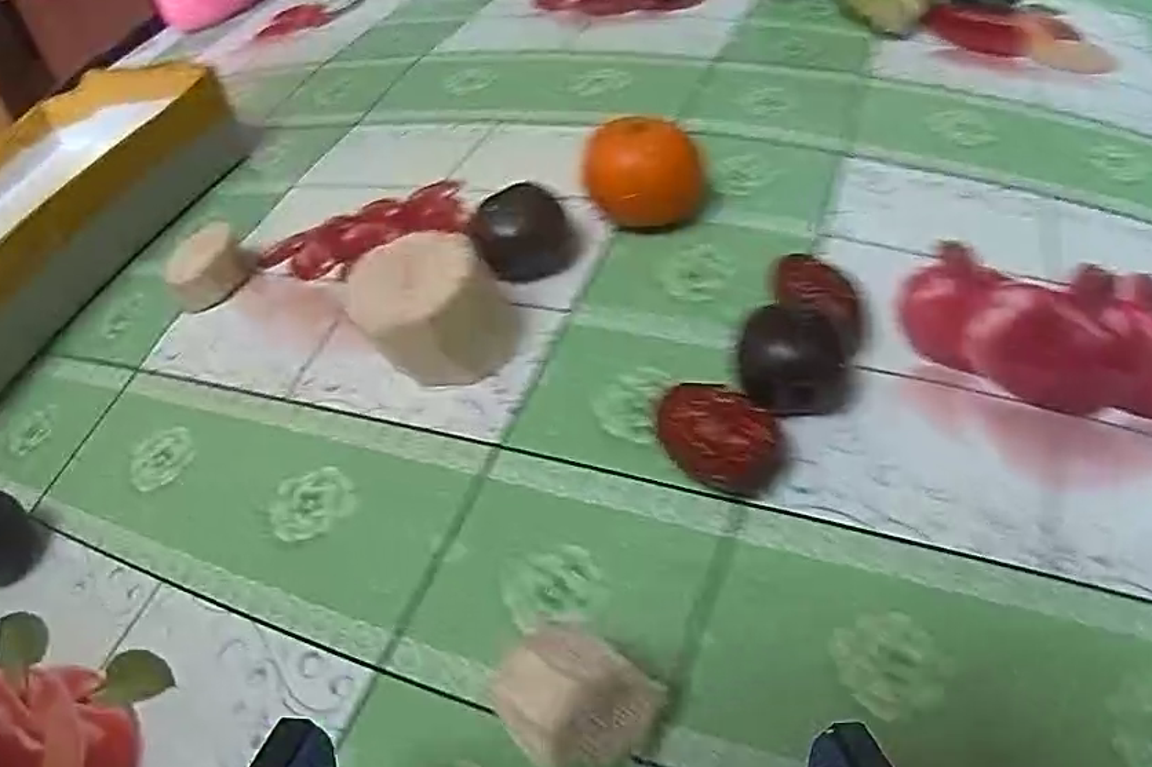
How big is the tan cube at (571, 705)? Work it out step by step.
Real span ≈ 2.4 cm
Endpoints: (528, 761), (616, 647)
Apparent span = √((616 - 528)² + (761 - 647)²) = 144 px
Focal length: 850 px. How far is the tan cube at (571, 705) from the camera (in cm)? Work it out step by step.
Distance = focal length × real span / apparent span = 850 × 2.4 / 144 = 14.2 cm
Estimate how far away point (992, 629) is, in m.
0.148
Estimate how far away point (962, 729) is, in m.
0.139
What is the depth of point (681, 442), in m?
0.173
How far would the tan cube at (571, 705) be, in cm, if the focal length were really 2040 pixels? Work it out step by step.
Distance = focal length × real span / apparent span = 2040 × 2.4 / 144 = 34.0 cm
